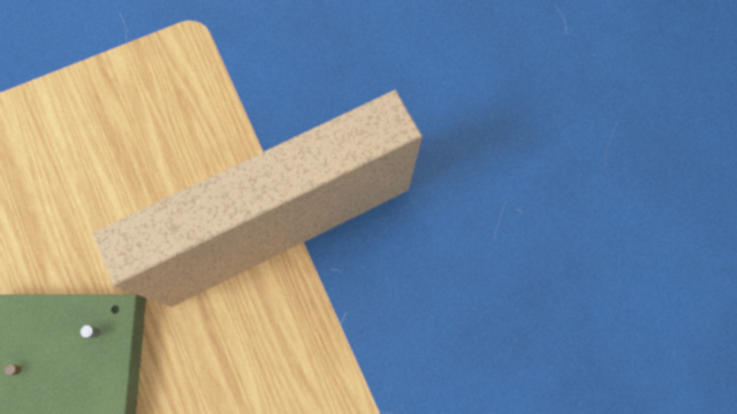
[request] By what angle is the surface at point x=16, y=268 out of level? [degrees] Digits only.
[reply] 0
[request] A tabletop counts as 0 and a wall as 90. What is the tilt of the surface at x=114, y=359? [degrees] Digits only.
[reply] 0
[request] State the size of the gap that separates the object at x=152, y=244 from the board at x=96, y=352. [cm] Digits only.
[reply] 1
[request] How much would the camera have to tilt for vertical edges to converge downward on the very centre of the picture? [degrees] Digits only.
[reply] 15
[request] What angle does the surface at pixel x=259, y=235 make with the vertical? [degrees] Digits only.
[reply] 0
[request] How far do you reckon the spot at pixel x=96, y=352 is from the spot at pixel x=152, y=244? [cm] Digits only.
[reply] 9
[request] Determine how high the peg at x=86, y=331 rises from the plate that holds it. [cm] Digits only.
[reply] 1
